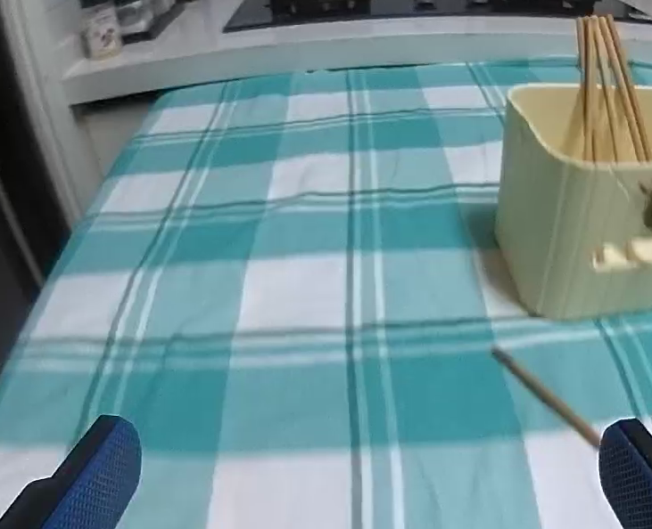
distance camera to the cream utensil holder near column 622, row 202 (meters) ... 0.288
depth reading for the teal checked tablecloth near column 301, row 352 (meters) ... 0.356
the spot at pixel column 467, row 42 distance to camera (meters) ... 0.720
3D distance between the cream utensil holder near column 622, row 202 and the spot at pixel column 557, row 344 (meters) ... 0.104
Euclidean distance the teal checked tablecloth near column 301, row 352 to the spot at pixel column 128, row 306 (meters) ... 0.146
